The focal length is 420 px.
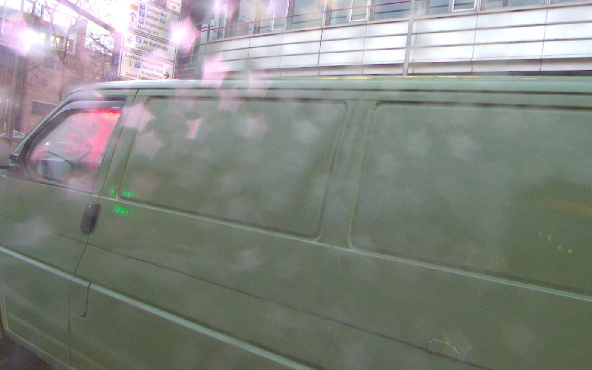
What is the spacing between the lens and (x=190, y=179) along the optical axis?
1742mm

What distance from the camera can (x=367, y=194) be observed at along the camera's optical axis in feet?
4.81

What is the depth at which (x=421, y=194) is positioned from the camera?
1182 mm

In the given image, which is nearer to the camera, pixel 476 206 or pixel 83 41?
pixel 476 206

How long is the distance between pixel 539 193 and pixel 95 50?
53.9 ft

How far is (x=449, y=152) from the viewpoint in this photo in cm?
123

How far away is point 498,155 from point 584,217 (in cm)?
26

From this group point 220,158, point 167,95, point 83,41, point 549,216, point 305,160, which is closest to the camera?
point 549,216

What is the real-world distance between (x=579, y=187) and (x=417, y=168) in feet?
1.36

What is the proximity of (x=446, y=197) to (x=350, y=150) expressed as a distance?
1.12ft

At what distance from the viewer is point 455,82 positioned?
1.40 m

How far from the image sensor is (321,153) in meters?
1.61

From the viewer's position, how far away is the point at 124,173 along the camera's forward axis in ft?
6.88

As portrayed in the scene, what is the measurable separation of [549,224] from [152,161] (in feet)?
5.37

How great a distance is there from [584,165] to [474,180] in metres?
0.30

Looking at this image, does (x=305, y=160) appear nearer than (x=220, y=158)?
Yes

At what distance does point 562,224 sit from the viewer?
1101 millimetres

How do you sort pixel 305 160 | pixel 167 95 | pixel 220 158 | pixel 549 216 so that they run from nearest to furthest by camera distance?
pixel 549 216 < pixel 305 160 < pixel 220 158 < pixel 167 95

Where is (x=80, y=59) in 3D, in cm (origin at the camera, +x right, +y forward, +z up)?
(-760, 1472, 426)

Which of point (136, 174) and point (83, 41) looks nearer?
point (136, 174)

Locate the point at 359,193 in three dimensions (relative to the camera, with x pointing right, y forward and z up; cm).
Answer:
(22, 148, -3)

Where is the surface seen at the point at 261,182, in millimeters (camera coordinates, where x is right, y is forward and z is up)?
(-131, 1570, 12)

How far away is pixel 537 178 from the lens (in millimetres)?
1162
